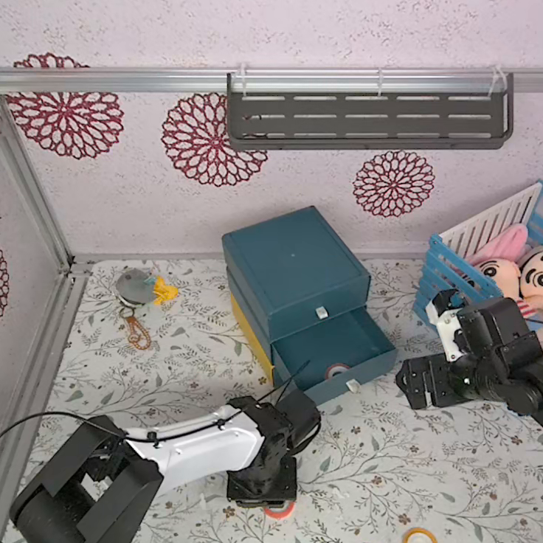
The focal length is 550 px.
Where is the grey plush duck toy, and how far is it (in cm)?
(133, 285), 110.9 cm
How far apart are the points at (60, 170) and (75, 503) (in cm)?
82.2
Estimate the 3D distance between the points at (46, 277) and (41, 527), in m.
0.886
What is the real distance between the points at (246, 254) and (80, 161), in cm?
42.3
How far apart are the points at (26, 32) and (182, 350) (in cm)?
60.7
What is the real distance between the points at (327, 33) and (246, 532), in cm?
81.7
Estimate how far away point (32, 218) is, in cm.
115.4
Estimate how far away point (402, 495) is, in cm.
89.7
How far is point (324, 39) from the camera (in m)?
0.919
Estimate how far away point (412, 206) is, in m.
1.205
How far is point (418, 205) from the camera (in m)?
1.201
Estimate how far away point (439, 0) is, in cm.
87.2
